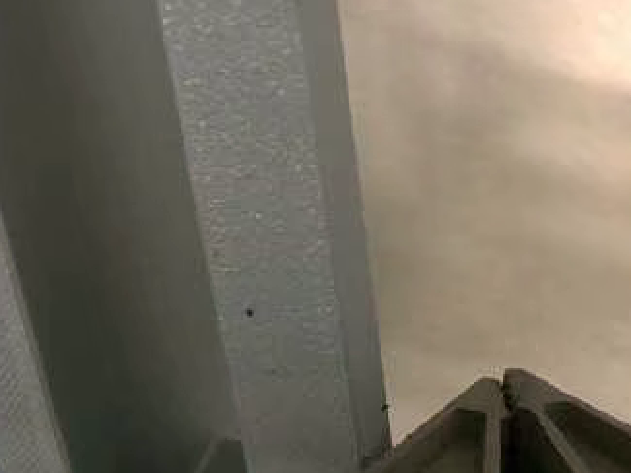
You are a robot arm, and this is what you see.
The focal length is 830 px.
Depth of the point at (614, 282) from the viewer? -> Roughly 184 mm.
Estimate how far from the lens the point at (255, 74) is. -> About 93 mm from the camera.
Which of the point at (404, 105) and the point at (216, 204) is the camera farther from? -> The point at (404, 105) is the farther one.
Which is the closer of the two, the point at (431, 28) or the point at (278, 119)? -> The point at (278, 119) is nearer the lens.
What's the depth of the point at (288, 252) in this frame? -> 99 mm.
